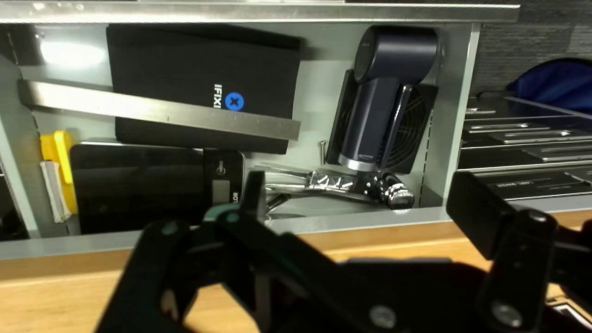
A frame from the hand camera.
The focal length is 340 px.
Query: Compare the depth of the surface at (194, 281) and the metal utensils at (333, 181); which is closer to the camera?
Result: the surface at (194, 281)
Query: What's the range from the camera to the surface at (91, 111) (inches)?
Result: 15.2 in
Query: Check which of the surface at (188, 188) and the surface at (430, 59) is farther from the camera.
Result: the surface at (188, 188)
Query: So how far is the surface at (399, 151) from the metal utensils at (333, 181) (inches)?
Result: 4.0 in
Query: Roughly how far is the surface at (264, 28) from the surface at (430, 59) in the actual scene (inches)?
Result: 7.6 in
